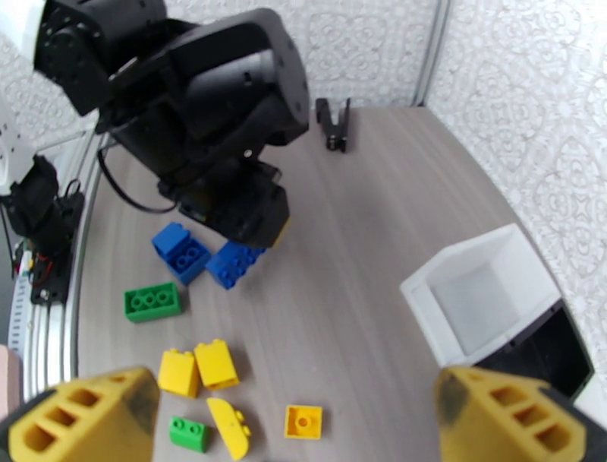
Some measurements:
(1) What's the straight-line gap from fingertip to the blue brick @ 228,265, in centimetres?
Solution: about 22.5 centimetres
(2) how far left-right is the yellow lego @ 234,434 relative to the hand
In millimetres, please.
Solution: left: 60 millimetres
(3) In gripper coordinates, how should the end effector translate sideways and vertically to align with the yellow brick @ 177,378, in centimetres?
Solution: left: 11.7 centimetres and down: 15.4 centimetres
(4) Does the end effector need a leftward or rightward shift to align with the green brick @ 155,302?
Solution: left
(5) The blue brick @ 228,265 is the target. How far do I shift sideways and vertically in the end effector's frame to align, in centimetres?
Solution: left: 7.2 centimetres and down: 8.2 centimetres
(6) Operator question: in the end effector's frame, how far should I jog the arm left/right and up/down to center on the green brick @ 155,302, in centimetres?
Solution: left: 16.1 centimetres and down: 12.6 centimetres
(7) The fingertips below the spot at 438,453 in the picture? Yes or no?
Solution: no
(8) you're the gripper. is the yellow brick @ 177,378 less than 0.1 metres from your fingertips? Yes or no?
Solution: no
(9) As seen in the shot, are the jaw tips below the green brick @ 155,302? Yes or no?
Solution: yes
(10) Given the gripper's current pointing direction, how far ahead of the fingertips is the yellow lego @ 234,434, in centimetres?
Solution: about 6.7 centimetres
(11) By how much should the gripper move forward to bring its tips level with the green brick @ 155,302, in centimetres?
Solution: about 18.7 centimetres
